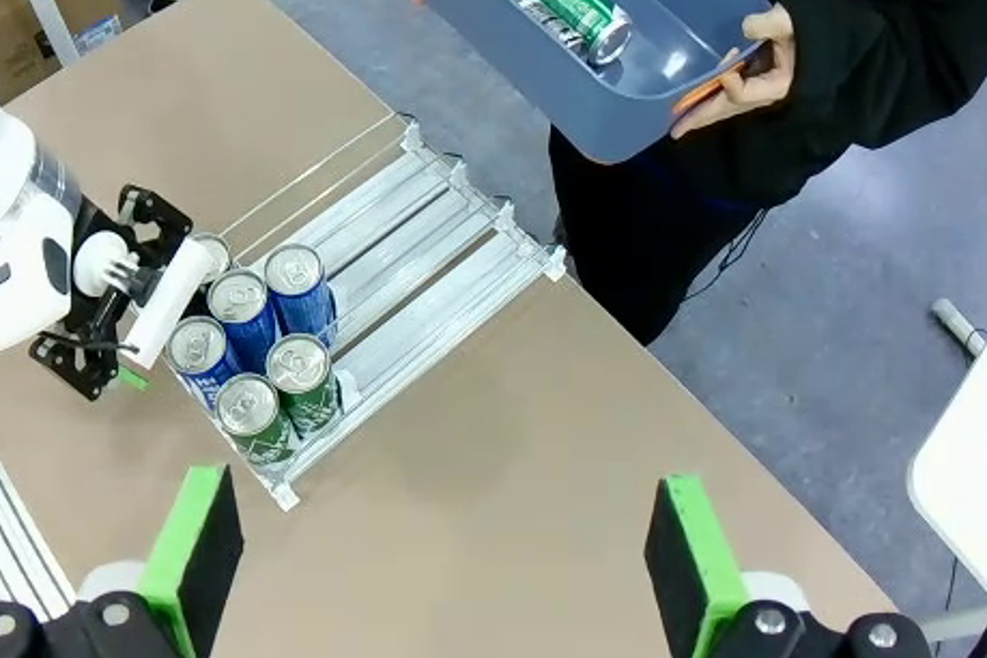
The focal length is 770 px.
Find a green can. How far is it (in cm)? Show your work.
Position in the image: (299, 364)
Endpoints: (281, 394), (332, 371)
Size in the image = √((332 − 281)² + (394 − 371)²) = 56 px
Physical size ≈ 4.5 cm
Depth = focal length × physical size ÷ size in the image = 770 × 4.5 ÷ 56 = 61.9 cm
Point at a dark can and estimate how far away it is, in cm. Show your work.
Position in the image: (295, 276)
Endpoints: (276, 305), (330, 286)
Size in the image = √((330 − 276)² + (305 − 286)²) = 57 px
Physical size ≈ 5.0 cm
Depth = focal length × physical size ÷ size in the image = 770 × 5.0 ÷ 57 = 67.5 cm
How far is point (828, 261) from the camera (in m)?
1.882
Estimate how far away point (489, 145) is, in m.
2.034
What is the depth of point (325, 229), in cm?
83.7
